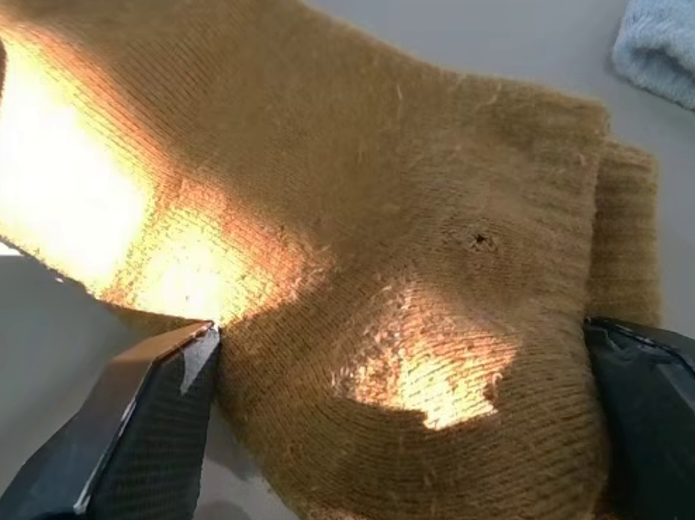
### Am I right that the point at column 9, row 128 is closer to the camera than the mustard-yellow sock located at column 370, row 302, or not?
no

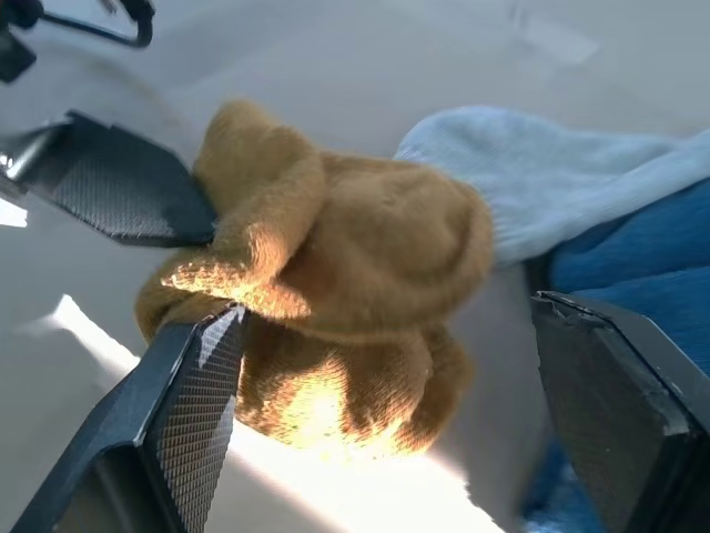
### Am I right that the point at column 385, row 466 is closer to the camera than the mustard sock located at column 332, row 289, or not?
no

